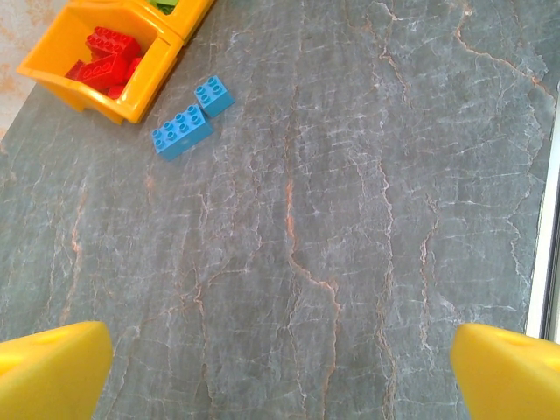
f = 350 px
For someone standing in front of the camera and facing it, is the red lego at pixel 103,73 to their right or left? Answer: Right.
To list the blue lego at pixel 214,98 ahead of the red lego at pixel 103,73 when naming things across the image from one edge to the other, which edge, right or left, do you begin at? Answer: Right.
